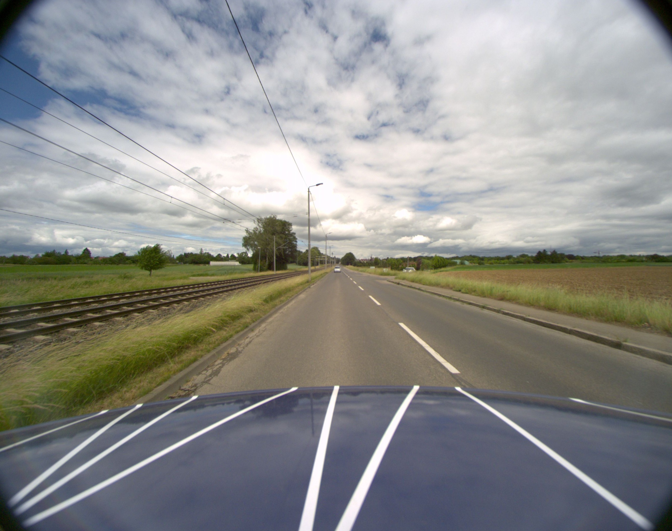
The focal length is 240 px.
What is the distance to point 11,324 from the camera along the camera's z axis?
6894mm

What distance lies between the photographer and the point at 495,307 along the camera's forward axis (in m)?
9.08

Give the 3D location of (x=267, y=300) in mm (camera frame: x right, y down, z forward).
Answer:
(-2751, 1267, 9329)

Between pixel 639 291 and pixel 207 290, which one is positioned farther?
pixel 639 291

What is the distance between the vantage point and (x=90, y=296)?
13.5 meters

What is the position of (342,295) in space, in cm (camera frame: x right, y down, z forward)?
(31, 154, 1324)

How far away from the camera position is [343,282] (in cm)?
2307

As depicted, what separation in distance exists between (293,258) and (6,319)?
236ft

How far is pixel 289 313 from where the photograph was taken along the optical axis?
28.4ft

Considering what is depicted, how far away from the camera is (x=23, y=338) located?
232 inches

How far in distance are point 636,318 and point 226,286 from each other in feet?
70.9

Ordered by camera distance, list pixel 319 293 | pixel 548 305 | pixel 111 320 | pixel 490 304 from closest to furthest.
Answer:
1. pixel 111 320
2. pixel 548 305
3. pixel 490 304
4. pixel 319 293

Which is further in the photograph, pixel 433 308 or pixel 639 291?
pixel 639 291

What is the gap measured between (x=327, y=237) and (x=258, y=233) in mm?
26966

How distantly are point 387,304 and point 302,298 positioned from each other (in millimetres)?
4714

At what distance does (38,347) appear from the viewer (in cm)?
528

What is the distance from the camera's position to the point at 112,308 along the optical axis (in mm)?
8951

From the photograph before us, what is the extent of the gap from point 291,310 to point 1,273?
185 feet

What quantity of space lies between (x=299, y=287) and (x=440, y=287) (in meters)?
9.86

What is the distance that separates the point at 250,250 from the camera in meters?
68.0

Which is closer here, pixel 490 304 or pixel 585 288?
pixel 490 304

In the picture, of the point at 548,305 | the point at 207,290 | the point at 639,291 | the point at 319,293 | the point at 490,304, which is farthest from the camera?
the point at 639,291

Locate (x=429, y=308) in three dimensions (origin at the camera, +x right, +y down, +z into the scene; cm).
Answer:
(371, 161, 952)
